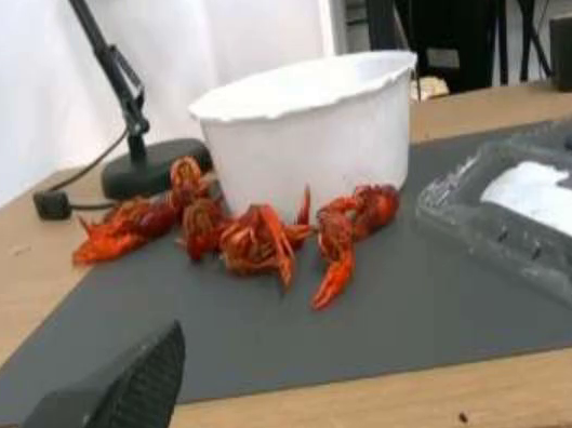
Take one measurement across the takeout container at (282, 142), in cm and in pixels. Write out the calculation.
True size ≈ 18.4 cm
Edge pixels: (214, 163), (409, 106)
Size in the image = √((409 - 214)² + (163 - 106)²) = 203 px
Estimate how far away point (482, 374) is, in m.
0.282
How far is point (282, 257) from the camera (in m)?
0.392
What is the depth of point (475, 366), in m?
0.288
